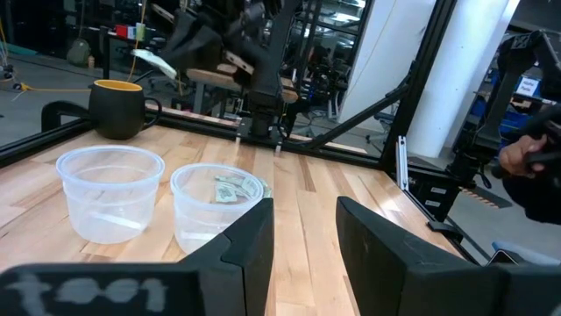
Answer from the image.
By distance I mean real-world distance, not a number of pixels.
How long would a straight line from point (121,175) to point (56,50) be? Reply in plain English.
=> Somewhere around 500.9cm.
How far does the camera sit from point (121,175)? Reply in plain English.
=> Roughly 35.3cm.
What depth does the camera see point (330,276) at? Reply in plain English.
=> Maybe 34.5cm.
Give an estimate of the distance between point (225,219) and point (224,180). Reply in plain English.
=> I get 8.4cm.
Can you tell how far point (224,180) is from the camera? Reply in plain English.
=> Somewhere near 36.2cm.
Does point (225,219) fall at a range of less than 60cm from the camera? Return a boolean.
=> true
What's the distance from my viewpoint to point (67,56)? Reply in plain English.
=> Maybe 399.5cm.
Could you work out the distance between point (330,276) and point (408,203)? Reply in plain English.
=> ~34.9cm
